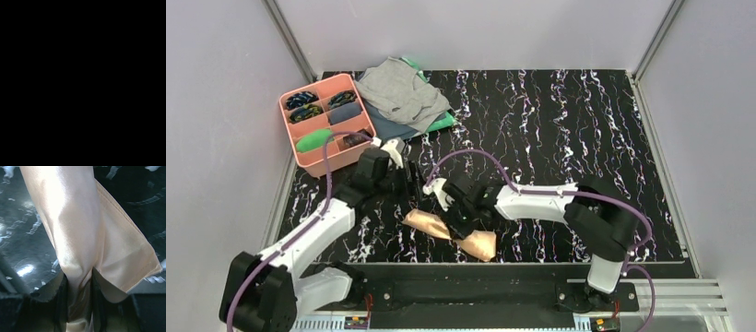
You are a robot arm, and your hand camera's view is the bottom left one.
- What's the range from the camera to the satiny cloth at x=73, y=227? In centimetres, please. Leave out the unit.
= 10.0
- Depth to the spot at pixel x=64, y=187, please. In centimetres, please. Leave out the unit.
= 9.9
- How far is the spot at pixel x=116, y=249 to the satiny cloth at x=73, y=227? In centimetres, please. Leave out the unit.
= 5.3
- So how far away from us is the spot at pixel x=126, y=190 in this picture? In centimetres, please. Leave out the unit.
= 12.2
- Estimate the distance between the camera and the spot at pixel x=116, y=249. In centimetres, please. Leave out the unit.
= 13.3
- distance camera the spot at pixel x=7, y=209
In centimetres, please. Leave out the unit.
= 14.7
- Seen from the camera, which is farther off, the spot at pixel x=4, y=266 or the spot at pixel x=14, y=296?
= spot at pixel x=4, y=266
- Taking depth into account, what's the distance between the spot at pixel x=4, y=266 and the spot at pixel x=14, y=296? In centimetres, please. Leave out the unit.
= 16.3
